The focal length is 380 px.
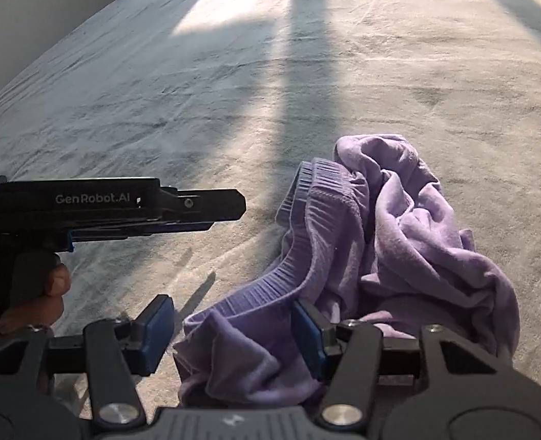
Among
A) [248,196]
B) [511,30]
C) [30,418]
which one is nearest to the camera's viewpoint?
[30,418]

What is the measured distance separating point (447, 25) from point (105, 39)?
2.869 feet

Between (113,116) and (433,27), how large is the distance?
1.492ft

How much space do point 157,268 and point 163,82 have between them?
1.128ft

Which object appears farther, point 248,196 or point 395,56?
point 395,56

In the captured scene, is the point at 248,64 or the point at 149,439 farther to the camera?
the point at 248,64

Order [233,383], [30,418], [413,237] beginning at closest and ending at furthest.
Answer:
1. [30,418]
2. [233,383]
3. [413,237]

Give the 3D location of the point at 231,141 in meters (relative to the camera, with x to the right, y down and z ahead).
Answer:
(-0.038, -0.076, 0.365)

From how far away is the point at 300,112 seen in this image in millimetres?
365

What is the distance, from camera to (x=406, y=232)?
0.529 ft

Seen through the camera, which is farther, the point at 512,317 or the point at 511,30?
the point at 511,30

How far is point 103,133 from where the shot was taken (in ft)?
1.55

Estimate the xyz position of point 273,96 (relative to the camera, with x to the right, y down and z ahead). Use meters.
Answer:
(0.005, -0.135, 0.403)

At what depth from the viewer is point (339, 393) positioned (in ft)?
0.21

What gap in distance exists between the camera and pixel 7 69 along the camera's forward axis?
4.723ft

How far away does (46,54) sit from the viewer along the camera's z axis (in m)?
1.10

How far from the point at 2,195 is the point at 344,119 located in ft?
0.93

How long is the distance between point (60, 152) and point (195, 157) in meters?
0.26

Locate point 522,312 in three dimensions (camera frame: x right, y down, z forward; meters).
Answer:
(0.143, 0.052, 0.176)

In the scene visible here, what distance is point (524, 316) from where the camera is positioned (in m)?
0.17

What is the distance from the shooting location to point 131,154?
1.347ft

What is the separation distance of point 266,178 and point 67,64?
85.4 centimetres

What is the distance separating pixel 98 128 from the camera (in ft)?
1.61
